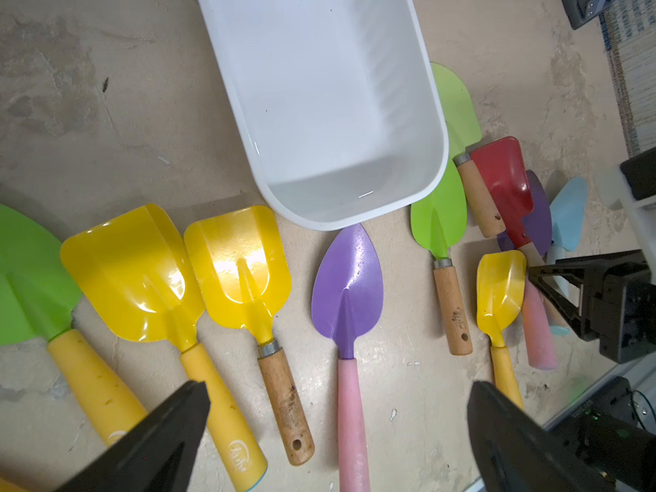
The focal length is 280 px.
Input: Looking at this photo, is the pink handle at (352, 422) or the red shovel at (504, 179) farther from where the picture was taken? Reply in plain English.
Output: Of the two, the pink handle at (352, 422) and the red shovel at (504, 179), the farther is the red shovel.
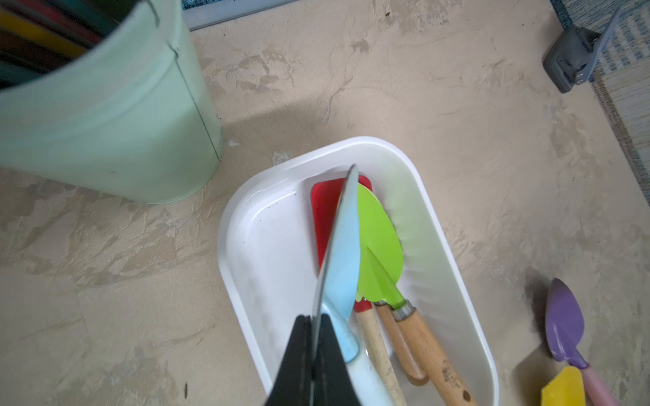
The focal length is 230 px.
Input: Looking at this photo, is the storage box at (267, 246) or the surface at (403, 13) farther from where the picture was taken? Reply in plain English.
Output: Of the two, the storage box at (267, 246) and the surface at (403, 13), the farther is the surface at (403, 13).
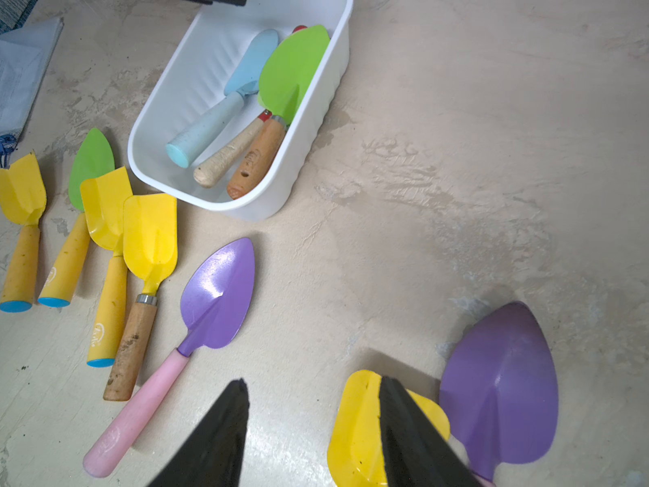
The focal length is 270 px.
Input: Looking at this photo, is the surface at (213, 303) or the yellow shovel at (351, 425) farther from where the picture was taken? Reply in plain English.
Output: Of the two, the surface at (213, 303) and the yellow shovel at (351, 425), the farther is the surface at (213, 303).
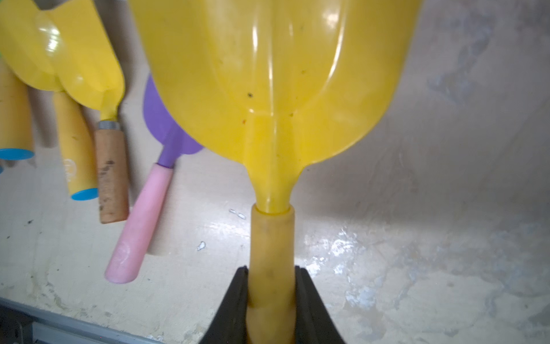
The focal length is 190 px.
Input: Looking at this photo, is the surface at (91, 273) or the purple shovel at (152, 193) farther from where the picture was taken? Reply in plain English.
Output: Of the two, the surface at (91, 273) and the purple shovel at (152, 193), the farther is the surface at (91, 273).
